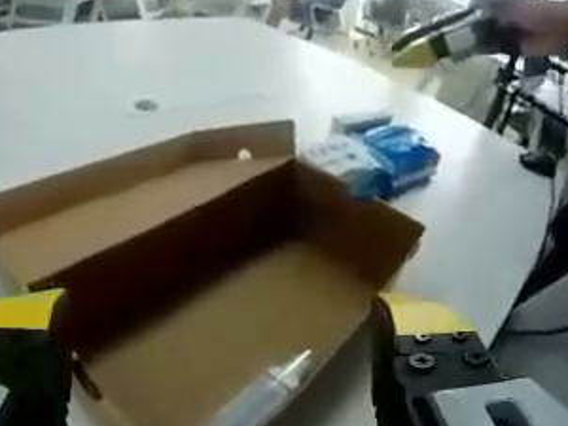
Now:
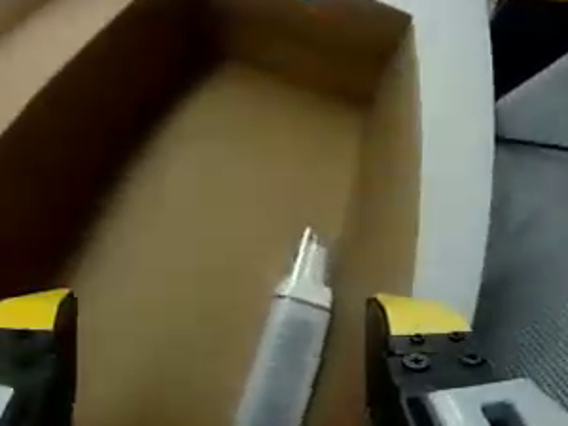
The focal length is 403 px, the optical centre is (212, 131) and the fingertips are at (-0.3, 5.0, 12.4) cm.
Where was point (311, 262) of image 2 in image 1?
[299, 366]
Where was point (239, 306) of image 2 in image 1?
[242, 375]
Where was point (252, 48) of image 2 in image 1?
[315, 233]
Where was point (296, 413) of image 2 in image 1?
out of view
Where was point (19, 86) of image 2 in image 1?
[158, 213]
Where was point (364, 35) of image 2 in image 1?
[387, 237]
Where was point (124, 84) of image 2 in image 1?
[220, 231]
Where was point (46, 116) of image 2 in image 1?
[161, 237]
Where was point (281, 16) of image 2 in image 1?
[337, 214]
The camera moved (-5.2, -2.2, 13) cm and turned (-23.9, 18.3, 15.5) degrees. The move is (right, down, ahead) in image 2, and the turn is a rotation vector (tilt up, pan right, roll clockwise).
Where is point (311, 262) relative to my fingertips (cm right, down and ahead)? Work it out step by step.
Same point in image 1: (299, 366)
Lens distortion: too large to triangulate
Depth by eye ≈ 18.5 cm
Right of the camera ≈ 4.9 cm
Down from the camera ≈ 6.4 cm
Offset = (right, down, depth) - fingertips = (4.9, 6.4, 18.5) - (-0.3, 5.0, 12.4) = (5.2, 1.4, 6.1) cm
Between the fingers? no
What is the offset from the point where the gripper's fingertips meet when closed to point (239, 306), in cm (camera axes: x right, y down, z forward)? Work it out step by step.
Same point in image 1: (242, 375)
Lens distortion: too large to triangulate
Depth by eye ≈ 18.6 cm
Right of the camera ≈ 1.4 cm
Down from the camera ≈ 8.7 cm
Offset = (right, down, depth) - fingertips = (1.4, 8.7, 18.6) - (-0.3, 5.0, 12.4) = (1.7, 3.7, 6.2) cm
Between the fingers? no
